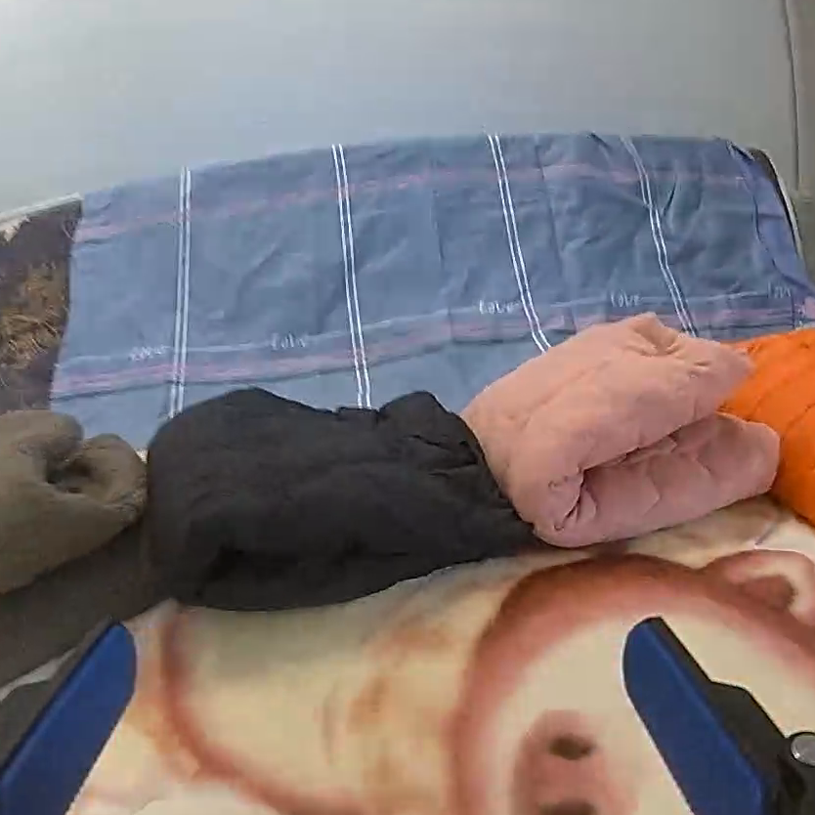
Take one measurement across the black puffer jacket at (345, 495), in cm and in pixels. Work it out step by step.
Real size ≈ 24.5 cm
Edges: (148, 503), (500, 489)
Apparent size = √((500 - 148)² + (503 - 489)²) = 352 px
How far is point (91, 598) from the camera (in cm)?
38.5
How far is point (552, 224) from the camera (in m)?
1.07
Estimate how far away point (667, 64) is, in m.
1.15
